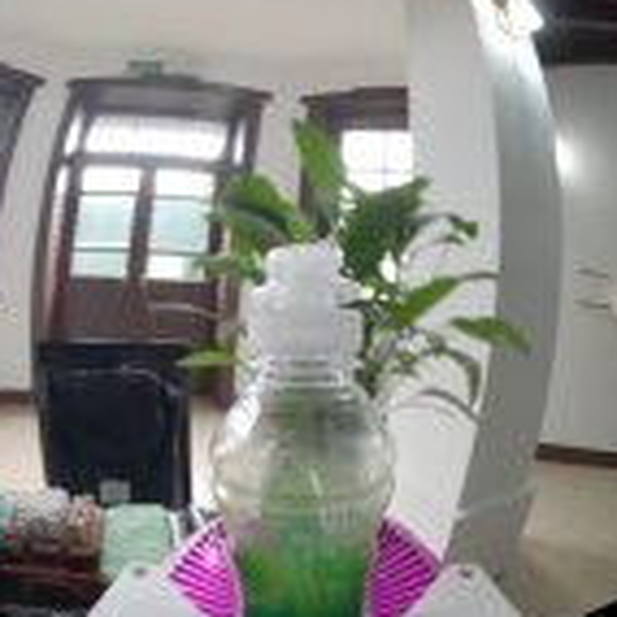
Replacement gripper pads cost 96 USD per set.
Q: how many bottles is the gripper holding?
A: Just one
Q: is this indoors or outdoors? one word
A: Indoors
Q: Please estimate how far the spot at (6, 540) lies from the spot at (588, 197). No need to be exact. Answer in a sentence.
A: I'd say 373 cm.
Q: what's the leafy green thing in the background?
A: It's a plant with broad green leaves.
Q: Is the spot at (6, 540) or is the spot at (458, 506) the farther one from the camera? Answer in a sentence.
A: I'd go with the spot at (458, 506).
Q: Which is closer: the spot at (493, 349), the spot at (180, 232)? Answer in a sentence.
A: The nearer one is the spot at (493, 349).
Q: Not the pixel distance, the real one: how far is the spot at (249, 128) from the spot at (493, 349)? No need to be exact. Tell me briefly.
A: Around 298 cm, point to point.
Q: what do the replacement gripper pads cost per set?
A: 96 USD
